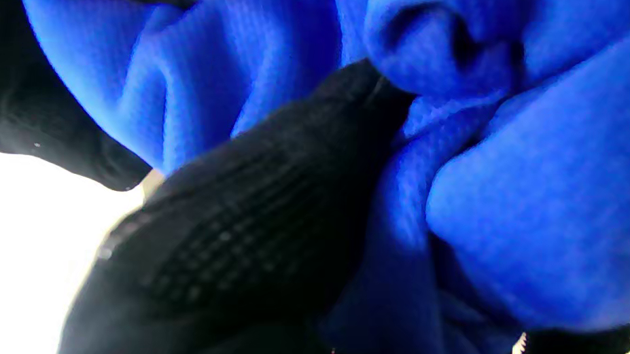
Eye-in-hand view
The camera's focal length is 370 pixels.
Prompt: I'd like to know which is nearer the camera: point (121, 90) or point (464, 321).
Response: Point (464, 321).

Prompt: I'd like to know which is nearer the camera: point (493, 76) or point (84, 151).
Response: Point (493, 76).

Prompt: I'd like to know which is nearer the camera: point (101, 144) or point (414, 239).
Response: Point (414, 239).

